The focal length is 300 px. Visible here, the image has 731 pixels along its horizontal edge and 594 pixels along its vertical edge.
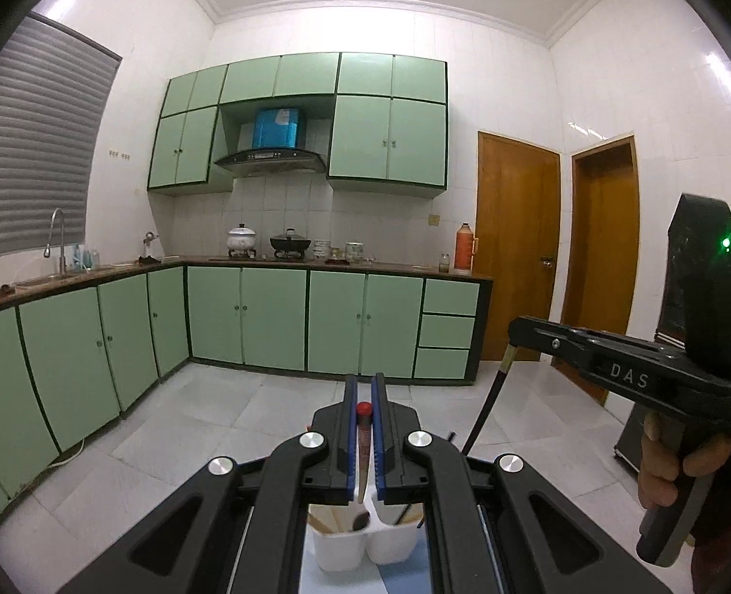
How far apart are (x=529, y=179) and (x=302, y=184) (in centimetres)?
198.4

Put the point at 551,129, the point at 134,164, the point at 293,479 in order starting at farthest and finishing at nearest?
the point at 551,129
the point at 134,164
the point at 293,479

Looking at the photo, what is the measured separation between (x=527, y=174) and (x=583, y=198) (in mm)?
583

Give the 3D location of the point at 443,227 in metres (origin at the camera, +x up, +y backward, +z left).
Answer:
(0.569, -2.291, -0.631)

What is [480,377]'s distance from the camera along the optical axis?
213.2 centimetres

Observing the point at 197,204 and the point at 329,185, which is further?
the point at 197,204

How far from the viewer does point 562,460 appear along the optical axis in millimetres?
1090

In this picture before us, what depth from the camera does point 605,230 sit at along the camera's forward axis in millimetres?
1820

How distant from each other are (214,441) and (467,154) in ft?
8.74

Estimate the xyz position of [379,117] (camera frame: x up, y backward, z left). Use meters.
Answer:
(1.210, -1.721, -0.095)

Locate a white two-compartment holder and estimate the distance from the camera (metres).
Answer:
[344,553], 0.266 metres

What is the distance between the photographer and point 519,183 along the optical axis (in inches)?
86.81

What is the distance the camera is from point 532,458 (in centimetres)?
115.6

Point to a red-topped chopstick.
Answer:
(364, 440)

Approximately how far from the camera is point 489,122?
2106 millimetres

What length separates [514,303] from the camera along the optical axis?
2.41m

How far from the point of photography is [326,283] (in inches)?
72.42

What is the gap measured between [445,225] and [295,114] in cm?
147.4

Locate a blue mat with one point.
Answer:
(402, 587)

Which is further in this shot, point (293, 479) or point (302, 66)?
point (302, 66)
